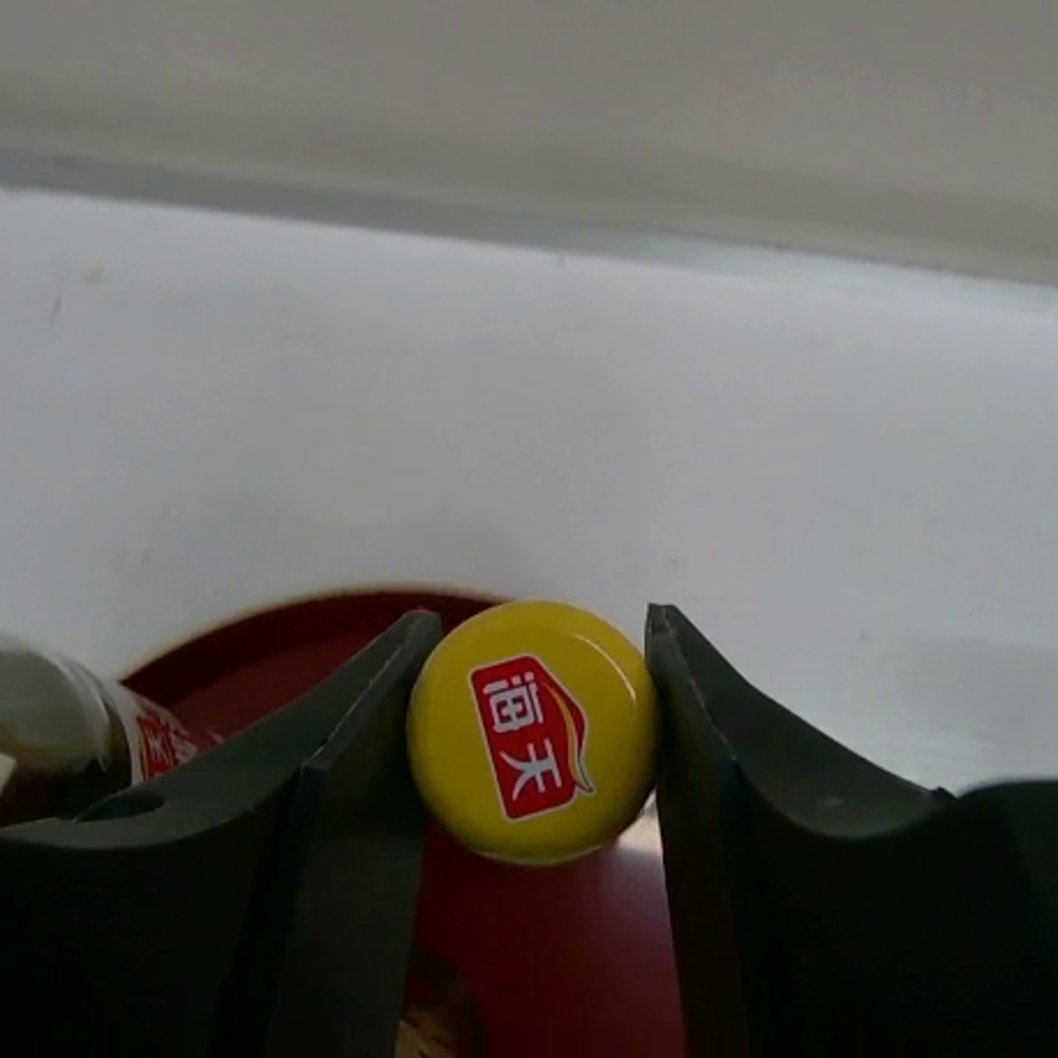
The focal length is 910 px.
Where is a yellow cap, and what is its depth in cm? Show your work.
Position in the image: (532, 721)
Opposite edges: (532, 604), (532, 862)
Span in the image = 862 − 604 = 258 px
Actual span ≈ 3.2 cm
Distance from the camera = focal length × actual span / span in the image = 910 × 3.2 / 258 = 11.3 cm
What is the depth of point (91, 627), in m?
0.34
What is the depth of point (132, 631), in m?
0.34
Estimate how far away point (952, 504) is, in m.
0.37
